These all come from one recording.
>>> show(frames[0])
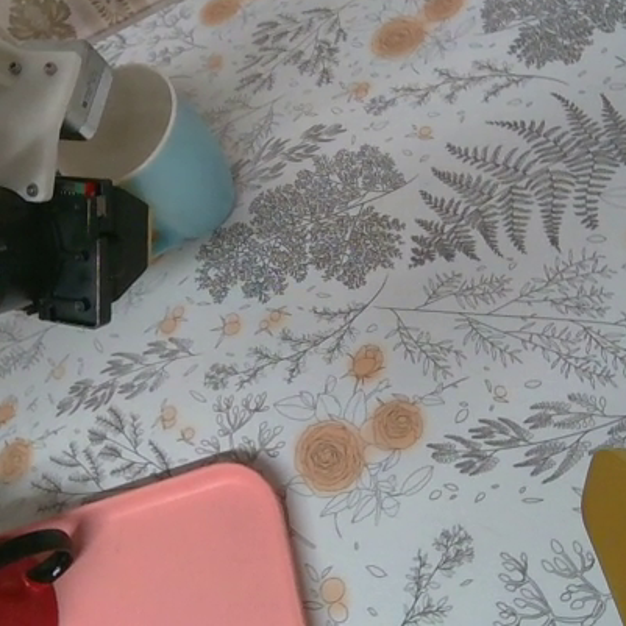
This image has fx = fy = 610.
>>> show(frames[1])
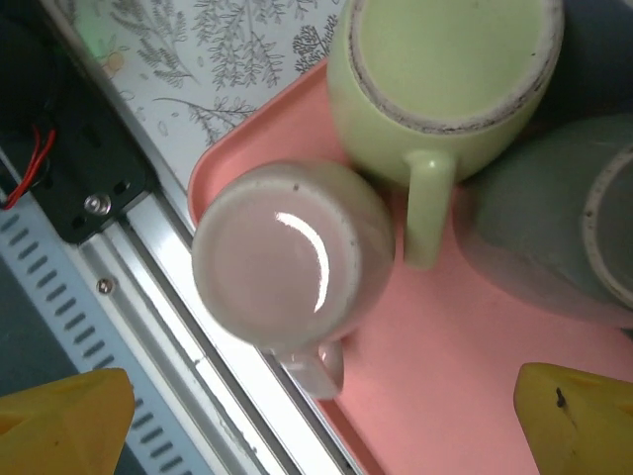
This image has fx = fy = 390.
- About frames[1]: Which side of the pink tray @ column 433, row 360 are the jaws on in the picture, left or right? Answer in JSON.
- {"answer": "left"}
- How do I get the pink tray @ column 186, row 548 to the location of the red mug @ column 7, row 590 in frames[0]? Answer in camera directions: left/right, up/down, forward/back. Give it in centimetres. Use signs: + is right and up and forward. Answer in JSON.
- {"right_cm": -9.4, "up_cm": -1.7, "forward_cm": -1.4}
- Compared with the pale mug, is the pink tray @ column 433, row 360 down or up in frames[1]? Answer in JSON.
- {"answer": "down"}
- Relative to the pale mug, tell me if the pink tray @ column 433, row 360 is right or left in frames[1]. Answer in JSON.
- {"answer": "right"}
